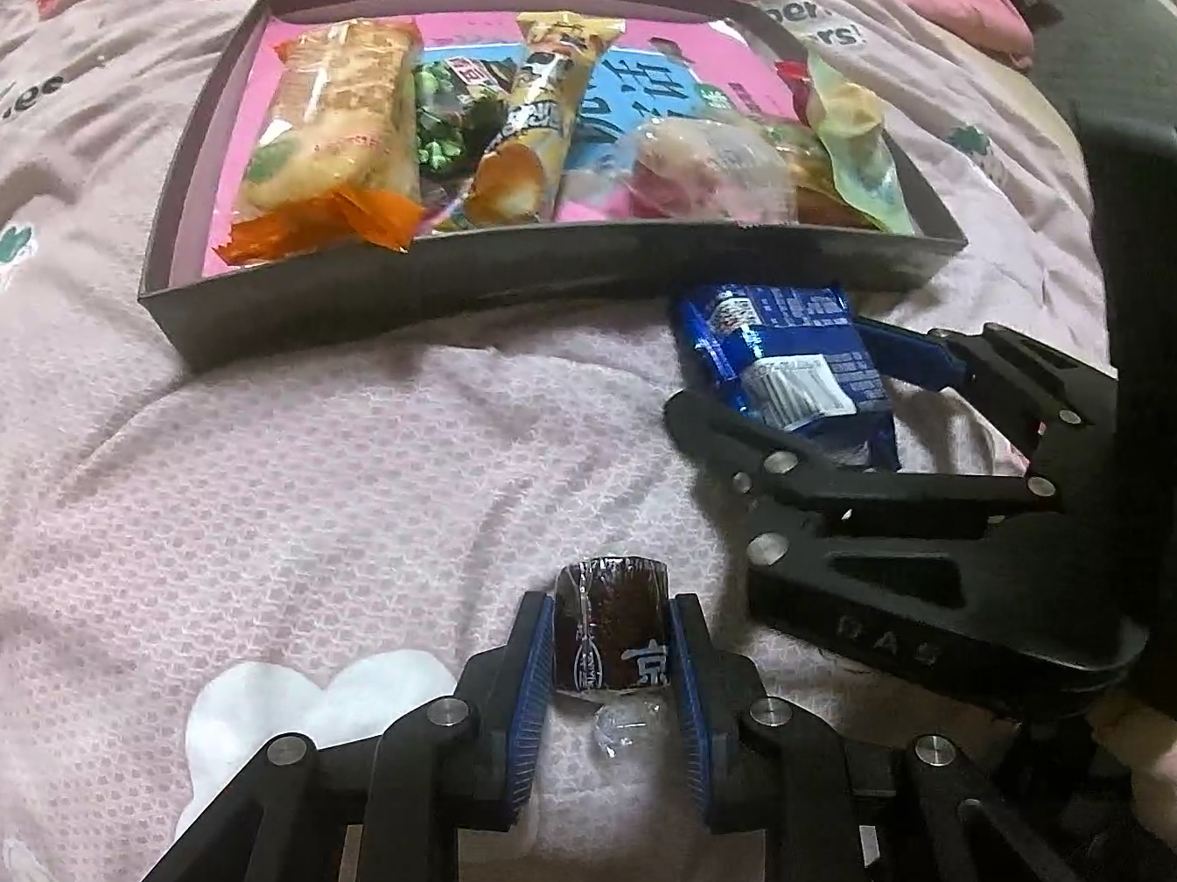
<question>will need to grip the small dark brown snack, how wide is it
(Unit: mm) Answer in JSON.</question>
<answer>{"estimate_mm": 24}</answer>
<question>What's the distance to the small dark brown snack from the camera position? (Unit: mm) Answer in JSON.</question>
<answer>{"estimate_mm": 108}</answer>
